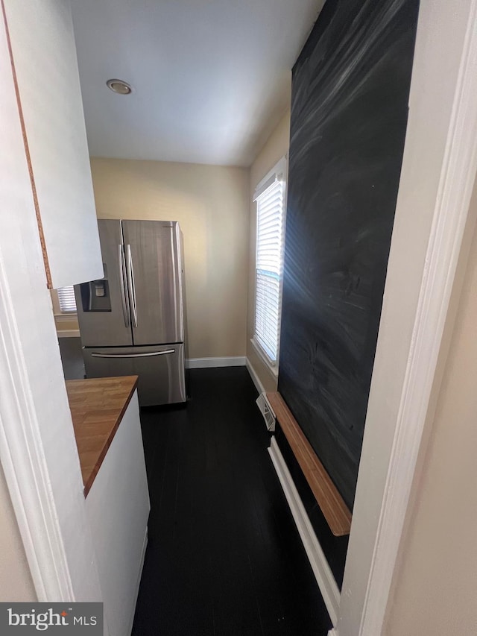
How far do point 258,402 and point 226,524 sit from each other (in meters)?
1.09

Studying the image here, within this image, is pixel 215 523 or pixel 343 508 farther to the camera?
pixel 215 523

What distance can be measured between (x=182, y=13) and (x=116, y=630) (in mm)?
2485

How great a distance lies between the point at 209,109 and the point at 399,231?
1914 mm

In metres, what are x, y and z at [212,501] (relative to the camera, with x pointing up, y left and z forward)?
(-1.21, 0.17, 1.64)

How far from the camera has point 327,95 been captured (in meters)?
1.11

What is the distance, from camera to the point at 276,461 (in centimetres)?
188

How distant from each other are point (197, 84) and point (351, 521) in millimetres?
2428

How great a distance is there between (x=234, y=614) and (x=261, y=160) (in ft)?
10.7

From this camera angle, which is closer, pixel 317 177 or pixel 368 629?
pixel 368 629

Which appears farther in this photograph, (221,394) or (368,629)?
(221,394)

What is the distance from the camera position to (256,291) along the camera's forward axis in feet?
9.18

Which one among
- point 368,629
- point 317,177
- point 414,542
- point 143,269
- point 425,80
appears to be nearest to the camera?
point 425,80

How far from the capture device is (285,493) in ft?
5.43

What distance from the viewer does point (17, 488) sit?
479mm

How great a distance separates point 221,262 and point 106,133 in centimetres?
168

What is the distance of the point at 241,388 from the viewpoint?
300cm

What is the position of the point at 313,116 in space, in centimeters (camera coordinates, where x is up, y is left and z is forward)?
(101, -38, 125)

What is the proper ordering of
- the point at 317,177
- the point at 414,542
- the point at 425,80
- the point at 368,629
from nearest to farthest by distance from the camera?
the point at 425,80, the point at 414,542, the point at 368,629, the point at 317,177

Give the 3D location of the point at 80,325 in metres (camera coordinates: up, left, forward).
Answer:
(-0.07, 1.53, 2.40)

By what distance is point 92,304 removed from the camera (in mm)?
2357

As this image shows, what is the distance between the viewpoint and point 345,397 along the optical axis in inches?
39.9

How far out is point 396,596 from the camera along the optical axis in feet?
2.41
